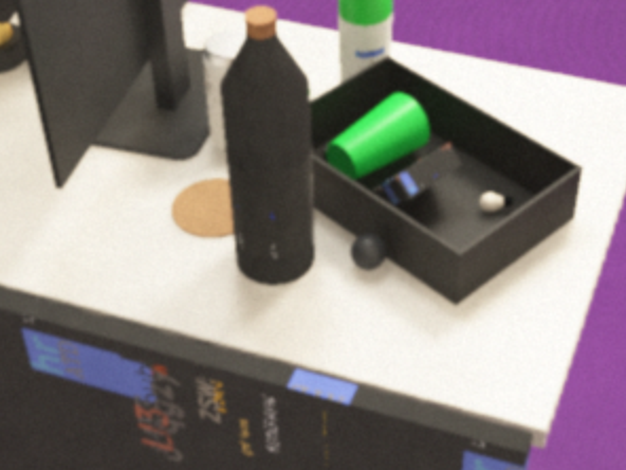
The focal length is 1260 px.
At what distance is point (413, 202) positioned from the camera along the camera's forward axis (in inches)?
57.74

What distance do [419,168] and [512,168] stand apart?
13.7cm

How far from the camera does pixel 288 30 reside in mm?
1737

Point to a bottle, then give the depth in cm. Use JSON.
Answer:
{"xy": [364, 13], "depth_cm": 150.9}

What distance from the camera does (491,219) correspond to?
144.2cm

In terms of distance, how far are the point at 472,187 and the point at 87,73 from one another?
1.500 ft

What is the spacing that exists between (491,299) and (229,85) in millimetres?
365

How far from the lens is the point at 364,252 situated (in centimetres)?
136.2

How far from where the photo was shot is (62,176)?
137.3 centimetres

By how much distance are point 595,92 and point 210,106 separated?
49.2 cm

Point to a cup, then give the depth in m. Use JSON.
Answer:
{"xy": [379, 138], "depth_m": 1.462}

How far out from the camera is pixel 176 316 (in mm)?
1344

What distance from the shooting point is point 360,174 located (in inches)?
57.58

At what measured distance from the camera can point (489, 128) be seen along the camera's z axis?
4.840ft

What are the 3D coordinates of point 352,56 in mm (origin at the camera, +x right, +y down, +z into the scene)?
(48, -216, 1554)

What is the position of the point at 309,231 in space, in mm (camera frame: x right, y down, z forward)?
(-3, -3, 1356)
